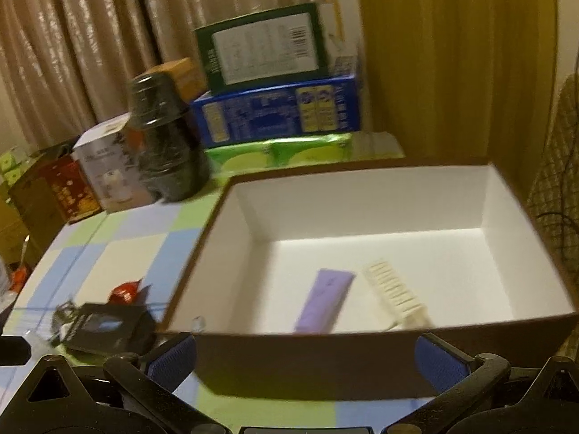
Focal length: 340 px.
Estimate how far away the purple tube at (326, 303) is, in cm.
39.3
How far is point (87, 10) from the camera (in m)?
1.00
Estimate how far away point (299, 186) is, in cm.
42.1
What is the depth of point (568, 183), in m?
0.57
